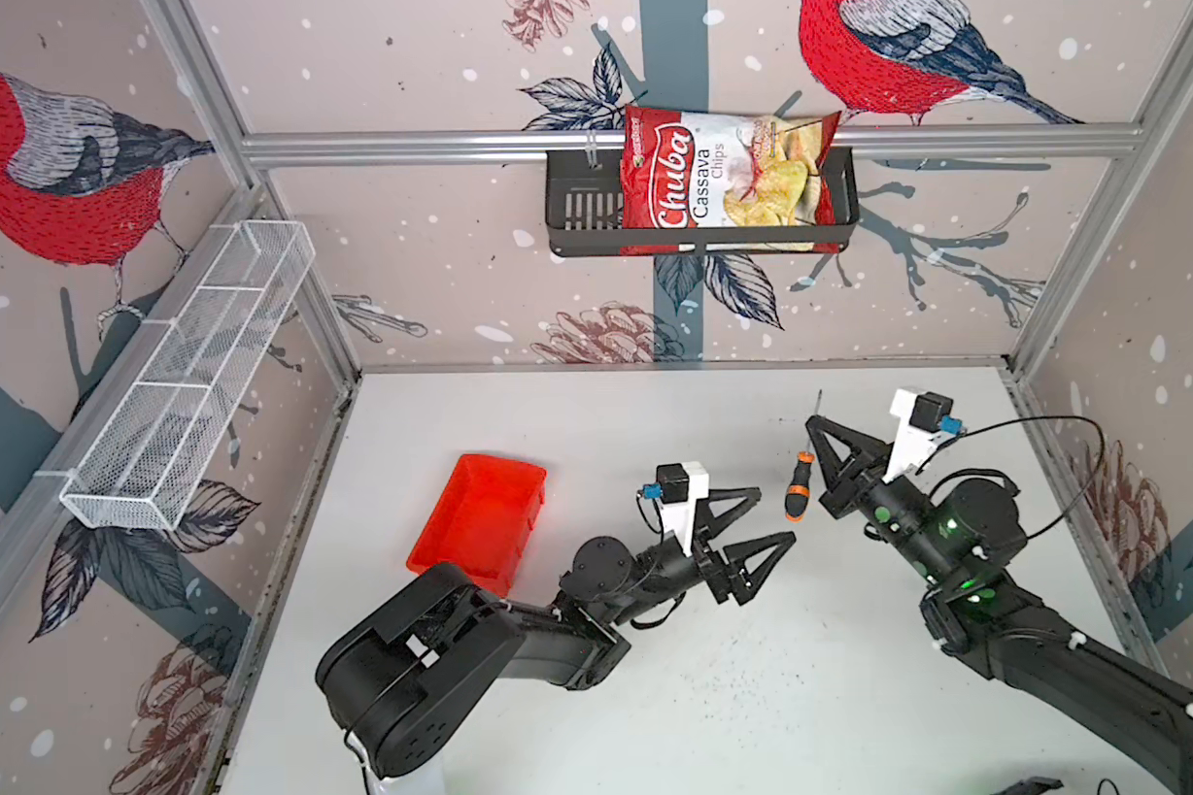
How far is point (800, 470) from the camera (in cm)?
77.1
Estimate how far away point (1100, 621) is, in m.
0.942
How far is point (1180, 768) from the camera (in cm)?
45.0
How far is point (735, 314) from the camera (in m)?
1.207
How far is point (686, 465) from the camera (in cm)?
70.4
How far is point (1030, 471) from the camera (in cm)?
110.3
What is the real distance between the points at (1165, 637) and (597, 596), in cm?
80.3
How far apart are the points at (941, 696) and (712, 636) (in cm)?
28.9
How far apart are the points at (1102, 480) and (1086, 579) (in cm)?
17.4
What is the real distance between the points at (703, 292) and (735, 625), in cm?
54.7
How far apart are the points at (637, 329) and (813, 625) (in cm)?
57.4
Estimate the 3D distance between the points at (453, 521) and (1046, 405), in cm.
101.0
